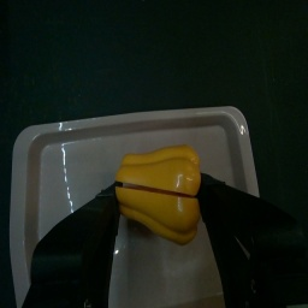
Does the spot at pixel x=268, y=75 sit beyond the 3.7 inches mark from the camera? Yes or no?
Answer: Yes.
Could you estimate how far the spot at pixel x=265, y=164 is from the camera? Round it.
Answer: The spot at pixel x=265, y=164 has a depth from the camera of 8 inches.
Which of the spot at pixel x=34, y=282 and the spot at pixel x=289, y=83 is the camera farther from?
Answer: From the camera's viewpoint, the farther of the spot at pixel x=34, y=282 and the spot at pixel x=289, y=83 is the spot at pixel x=289, y=83.
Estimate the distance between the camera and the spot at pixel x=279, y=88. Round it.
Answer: The spot at pixel x=279, y=88 lies at roughly 8 inches from the camera.
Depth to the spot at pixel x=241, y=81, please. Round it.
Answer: The spot at pixel x=241, y=81 is at a depth of 8 inches.
